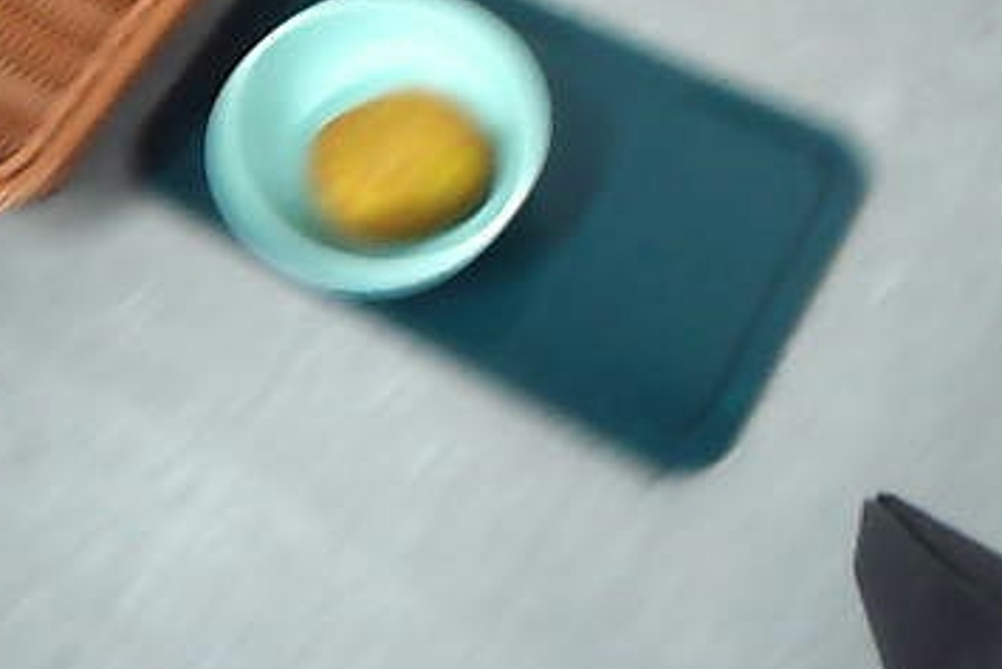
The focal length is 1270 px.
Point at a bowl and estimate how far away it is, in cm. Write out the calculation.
Position in the image: (371, 40)
Edges: (275, 266), (482, 8)
Apparent size = sqrt((482 - 275)**2 + (266 - 8)**2) = 331 px
Real size ~ 12.7 cm
Distance = focal length * real size / apparent size = 1270 * 12.7 / 331 = 48.7 cm
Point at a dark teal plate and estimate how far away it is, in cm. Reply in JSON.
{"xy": [678, 235], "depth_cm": 50.2}
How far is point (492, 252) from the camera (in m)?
0.51
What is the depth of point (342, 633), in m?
0.46
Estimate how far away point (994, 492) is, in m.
0.46
